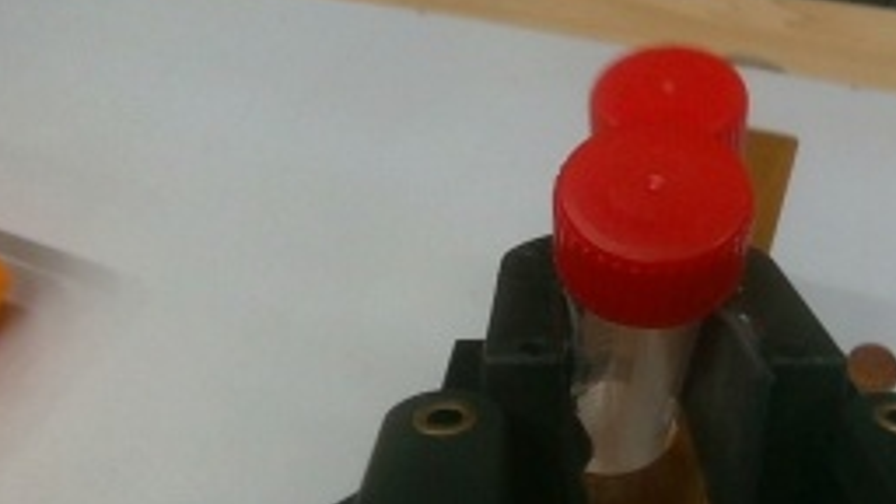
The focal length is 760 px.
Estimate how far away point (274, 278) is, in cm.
25.8
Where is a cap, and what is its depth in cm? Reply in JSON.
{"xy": [652, 201], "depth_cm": 6.6}
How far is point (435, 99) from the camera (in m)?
0.318
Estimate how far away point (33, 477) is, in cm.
21.3
